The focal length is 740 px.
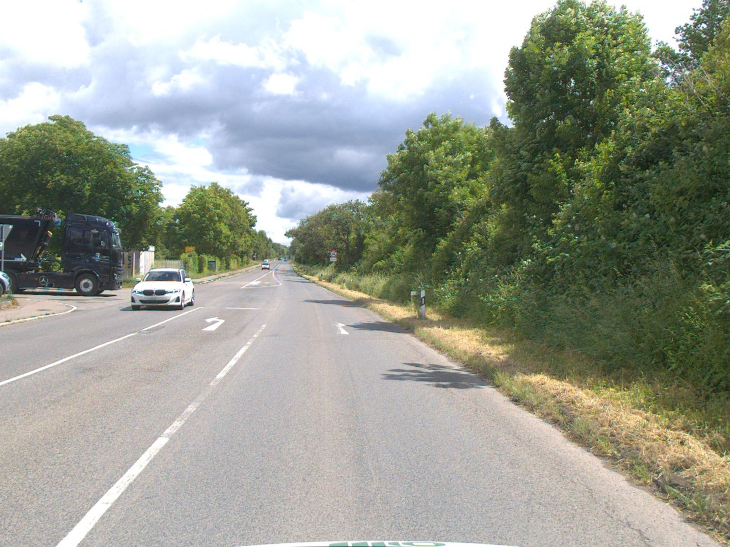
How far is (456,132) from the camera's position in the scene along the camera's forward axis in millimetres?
35401

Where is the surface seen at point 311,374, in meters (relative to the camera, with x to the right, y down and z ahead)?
(-0.76, 1.39, 10.56)

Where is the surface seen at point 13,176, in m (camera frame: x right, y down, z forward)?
(-21.47, -5.67, 44.46)

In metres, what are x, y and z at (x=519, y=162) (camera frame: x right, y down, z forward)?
(4.42, -3.04, 21.18)

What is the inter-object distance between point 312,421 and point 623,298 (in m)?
5.86

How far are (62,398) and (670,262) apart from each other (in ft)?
29.5

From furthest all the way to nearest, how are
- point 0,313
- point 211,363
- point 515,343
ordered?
point 0,313 → point 515,343 → point 211,363

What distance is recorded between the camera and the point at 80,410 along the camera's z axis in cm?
766

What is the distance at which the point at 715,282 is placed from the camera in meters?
9.28

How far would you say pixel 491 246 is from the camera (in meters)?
23.6

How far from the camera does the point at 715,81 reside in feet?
54.2

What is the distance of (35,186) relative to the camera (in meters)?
45.1

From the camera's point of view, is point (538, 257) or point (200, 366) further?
point (538, 257)

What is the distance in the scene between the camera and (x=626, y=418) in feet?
22.8

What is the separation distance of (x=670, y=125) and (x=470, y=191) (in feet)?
66.9

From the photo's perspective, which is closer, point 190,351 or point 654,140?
point 190,351

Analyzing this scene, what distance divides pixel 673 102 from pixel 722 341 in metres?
8.77

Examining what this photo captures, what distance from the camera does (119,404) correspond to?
7.96 metres

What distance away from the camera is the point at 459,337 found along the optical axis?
1564 cm

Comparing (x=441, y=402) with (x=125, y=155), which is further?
(x=125, y=155)

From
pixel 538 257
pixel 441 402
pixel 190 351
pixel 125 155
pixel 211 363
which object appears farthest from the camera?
pixel 125 155

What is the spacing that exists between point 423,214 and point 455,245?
594 centimetres

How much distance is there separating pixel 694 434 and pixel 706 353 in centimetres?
256
